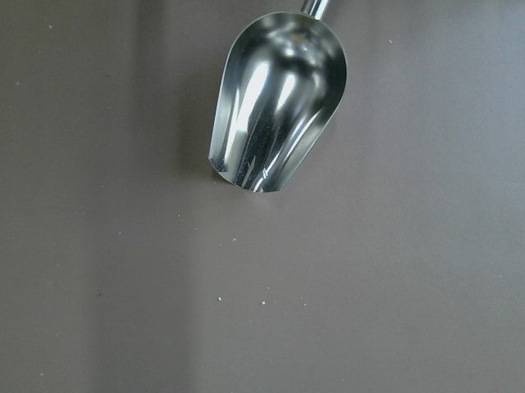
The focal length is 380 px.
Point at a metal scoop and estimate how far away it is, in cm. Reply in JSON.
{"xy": [285, 71], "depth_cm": 31.1}
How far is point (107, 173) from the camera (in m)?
0.333
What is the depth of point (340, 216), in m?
0.342
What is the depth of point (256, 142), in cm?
31.6
